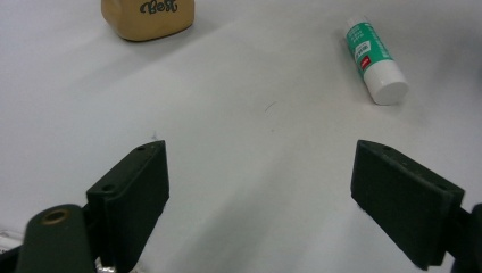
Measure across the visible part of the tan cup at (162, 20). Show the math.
True span ≈ 7.6 cm
Opposite edges: (107, 20), (192, 20)
Span in the image = 192 − 107 = 85 px
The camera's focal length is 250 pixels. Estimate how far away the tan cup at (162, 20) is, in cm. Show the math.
Depth = focal length × true span ÷ span in the image = 250 × 7.6 ÷ 85 = 22.4 cm
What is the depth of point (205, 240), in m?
0.131
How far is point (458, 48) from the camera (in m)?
0.262
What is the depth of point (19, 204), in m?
0.136
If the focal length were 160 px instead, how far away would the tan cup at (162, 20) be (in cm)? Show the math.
Depth = focal length × true span ÷ span in the image = 160 × 7.6 ÷ 85 = 14.3 cm
